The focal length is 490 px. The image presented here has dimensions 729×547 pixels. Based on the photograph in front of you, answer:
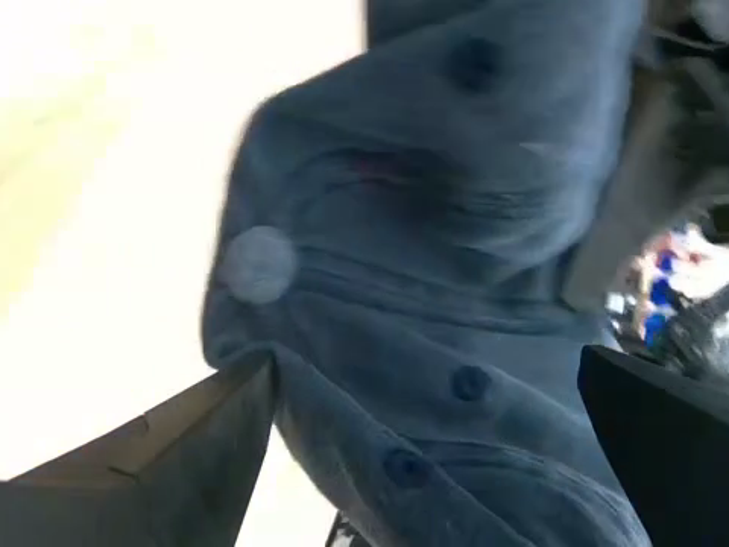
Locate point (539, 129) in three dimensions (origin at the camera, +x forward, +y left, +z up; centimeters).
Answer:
(11.7, -4.2, 3.5)

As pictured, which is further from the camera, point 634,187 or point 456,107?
point 634,187

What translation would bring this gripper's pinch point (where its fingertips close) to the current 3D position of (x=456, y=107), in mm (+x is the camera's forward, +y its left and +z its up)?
(9, -9, 60)

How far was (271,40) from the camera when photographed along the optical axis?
0.314m

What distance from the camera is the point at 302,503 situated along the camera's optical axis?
17.42 inches

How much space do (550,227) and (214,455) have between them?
10.0 cm

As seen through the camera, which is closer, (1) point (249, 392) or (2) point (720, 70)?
(1) point (249, 392)

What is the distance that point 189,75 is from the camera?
10.55 inches

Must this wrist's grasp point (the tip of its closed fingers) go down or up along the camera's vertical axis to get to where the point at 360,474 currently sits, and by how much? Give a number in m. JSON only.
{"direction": "down", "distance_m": 0.024}

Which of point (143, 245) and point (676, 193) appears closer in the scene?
point (676, 193)

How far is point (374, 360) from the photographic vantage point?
0.123 metres

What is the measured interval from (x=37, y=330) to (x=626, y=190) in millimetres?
245

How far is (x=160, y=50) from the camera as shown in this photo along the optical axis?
0.822 ft

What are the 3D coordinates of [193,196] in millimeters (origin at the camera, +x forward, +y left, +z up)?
(285, 98, 44)

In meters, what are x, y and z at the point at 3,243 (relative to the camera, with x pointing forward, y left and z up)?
(0.206, 0.149, 0.012)

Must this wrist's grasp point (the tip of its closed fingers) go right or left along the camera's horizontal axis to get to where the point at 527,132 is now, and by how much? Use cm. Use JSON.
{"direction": "right", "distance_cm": 2.6}

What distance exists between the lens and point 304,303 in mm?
126

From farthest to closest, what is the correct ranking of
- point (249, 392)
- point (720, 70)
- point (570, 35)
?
point (720, 70)
point (570, 35)
point (249, 392)

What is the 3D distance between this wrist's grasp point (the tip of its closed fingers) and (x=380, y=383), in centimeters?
1.7

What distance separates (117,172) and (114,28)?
0.066m

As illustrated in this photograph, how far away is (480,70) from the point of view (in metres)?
0.114

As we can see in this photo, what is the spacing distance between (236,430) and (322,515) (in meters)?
0.446

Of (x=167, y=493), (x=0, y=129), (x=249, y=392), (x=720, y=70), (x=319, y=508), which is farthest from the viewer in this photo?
(x=319, y=508)

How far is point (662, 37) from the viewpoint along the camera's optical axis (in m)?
0.140

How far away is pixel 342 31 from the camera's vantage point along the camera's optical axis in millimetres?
373

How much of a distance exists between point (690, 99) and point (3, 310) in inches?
10.57
